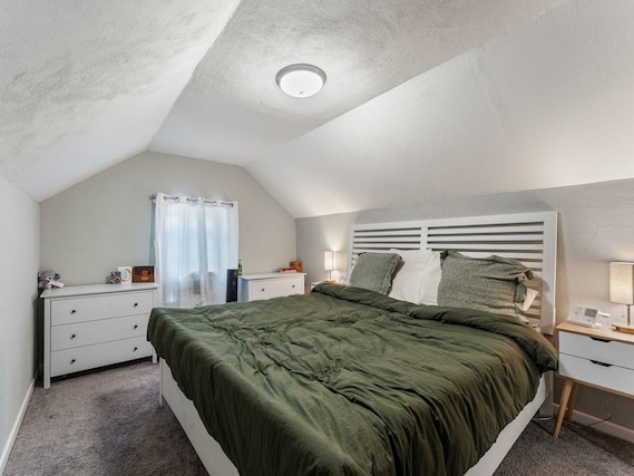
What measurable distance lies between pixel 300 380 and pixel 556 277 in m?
2.10

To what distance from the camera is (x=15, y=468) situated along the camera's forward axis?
5.27 feet

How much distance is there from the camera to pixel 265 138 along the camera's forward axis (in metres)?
3.11

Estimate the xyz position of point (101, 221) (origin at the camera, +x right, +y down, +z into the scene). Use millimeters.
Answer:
(-2231, -174, 3163)

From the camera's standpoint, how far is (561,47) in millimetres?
1559

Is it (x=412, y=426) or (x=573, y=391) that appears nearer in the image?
(x=412, y=426)

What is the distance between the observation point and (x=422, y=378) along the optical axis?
124cm

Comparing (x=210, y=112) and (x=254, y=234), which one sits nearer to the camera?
(x=210, y=112)

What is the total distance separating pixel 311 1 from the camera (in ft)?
4.35

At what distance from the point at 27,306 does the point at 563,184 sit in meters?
3.99

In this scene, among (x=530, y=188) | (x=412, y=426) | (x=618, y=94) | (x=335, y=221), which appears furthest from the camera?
(x=335, y=221)

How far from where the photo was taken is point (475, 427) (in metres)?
1.21

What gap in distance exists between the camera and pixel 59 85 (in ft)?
3.65

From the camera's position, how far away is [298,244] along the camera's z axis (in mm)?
4764

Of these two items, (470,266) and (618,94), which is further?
(470,266)

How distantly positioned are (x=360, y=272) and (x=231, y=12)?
2.30 meters

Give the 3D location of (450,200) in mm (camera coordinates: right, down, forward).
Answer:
(1230, -350, 2879)

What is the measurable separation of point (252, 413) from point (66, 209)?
3081mm

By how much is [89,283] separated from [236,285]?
1511 millimetres

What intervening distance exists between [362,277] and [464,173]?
127 cm

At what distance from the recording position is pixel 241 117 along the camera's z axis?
259cm

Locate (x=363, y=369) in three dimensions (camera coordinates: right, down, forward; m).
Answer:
(0.20, 0.56, 1.34)

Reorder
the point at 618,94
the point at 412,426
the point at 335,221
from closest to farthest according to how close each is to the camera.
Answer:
the point at 412,426, the point at 618,94, the point at 335,221
